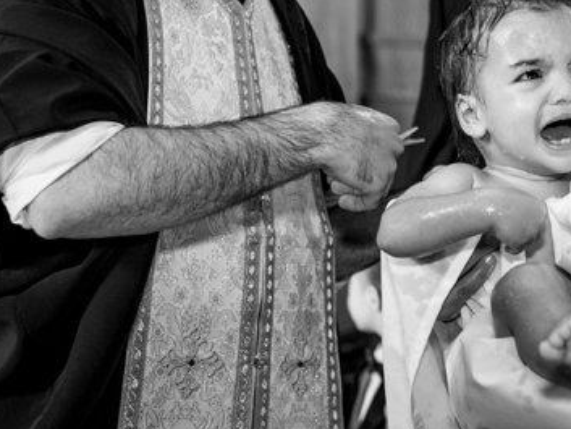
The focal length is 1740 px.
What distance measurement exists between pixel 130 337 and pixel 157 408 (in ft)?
0.37

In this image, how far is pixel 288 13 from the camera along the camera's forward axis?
8.34ft

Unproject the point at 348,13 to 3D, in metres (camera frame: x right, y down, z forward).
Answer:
(0.20, -0.62, 5.45)

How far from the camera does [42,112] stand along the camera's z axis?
2055 millimetres

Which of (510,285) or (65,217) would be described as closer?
(510,285)

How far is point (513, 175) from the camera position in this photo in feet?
7.16

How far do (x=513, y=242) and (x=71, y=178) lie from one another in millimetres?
521

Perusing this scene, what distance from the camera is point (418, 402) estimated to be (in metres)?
2.07

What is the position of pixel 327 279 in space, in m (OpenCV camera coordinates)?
(0.06, 0.09, 2.45)

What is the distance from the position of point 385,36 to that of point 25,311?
10.9 m

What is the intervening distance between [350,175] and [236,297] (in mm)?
247

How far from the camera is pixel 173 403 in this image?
7.64 feet

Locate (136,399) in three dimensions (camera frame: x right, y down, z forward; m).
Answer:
(-0.20, 0.24, 2.31)

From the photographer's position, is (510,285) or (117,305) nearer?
(510,285)

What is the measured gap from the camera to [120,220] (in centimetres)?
210

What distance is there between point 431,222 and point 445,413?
9.3 inches

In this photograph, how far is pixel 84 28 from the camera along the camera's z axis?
2.17m

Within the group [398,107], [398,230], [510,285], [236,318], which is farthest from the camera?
[398,107]

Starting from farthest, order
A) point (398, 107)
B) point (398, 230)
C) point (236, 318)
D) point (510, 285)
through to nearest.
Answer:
point (398, 107), point (236, 318), point (398, 230), point (510, 285)

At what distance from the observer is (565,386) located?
1573 millimetres

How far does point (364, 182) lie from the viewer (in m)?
2.24

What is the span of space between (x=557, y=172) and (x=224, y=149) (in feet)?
1.35
